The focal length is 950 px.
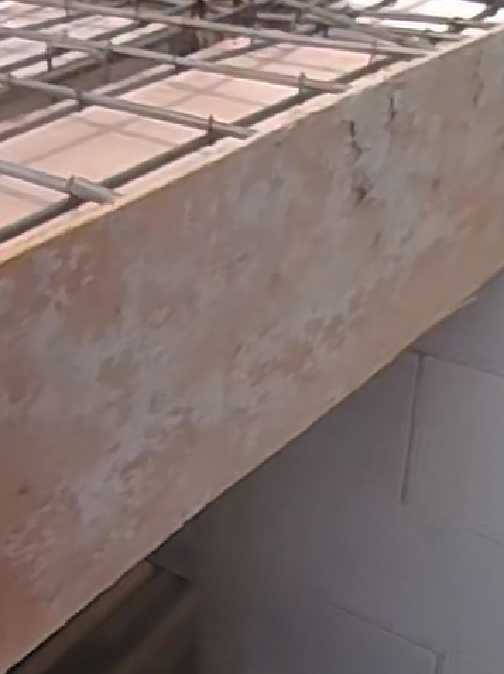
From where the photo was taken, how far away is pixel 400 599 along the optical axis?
1297mm

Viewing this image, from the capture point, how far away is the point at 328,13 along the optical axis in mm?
919

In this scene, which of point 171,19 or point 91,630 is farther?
point 91,630

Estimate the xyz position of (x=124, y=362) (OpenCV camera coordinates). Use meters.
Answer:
(-0.059, 0.012, 0.434)

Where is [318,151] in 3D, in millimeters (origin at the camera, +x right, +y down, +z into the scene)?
(36, -101, 528)

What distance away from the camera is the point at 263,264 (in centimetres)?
51.4

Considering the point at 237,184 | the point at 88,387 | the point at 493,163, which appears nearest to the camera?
the point at 88,387

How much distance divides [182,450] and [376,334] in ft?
0.661

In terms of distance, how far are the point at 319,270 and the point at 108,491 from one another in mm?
191

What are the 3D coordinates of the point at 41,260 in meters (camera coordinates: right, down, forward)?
(-0.082, -0.030, 0.366)

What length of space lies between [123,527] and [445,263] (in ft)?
1.172

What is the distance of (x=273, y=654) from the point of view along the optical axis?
146.2 centimetres

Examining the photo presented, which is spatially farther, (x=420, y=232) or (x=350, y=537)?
(x=350, y=537)

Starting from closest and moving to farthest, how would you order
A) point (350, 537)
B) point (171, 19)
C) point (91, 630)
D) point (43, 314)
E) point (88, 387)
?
point (43, 314)
point (88, 387)
point (171, 19)
point (350, 537)
point (91, 630)

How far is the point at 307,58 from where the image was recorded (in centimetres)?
86.4

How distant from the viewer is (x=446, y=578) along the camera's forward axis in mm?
1237

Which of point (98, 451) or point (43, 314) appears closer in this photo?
point (43, 314)

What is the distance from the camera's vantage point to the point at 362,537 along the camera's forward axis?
128.1cm

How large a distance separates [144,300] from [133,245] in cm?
3.1

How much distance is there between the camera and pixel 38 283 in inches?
14.50

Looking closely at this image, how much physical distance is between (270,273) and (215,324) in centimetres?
5.0

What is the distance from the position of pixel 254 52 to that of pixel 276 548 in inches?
29.34

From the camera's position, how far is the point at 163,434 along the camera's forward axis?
0.486 m
